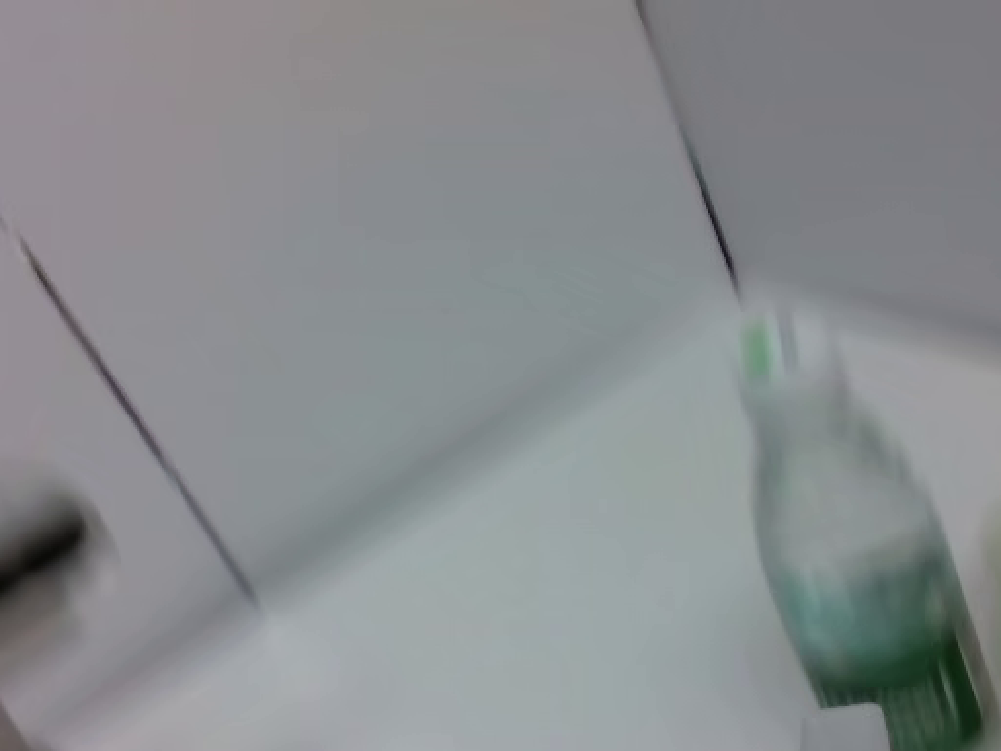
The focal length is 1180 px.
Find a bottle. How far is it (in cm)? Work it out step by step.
Position in the image: (859, 570)
Edge pixels: (765, 570), (936, 513)
Span in pixels = √((936 - 765)² + (570 - 513)²) = 180 px
Real span ≈ 5.8 cm
Distance from the camera = focal length × real span / span in pixels = 1180 × 5.8 / 180 = 38.0 cm
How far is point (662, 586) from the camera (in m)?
0.633
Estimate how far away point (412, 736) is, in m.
0.617
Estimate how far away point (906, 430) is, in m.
0.653
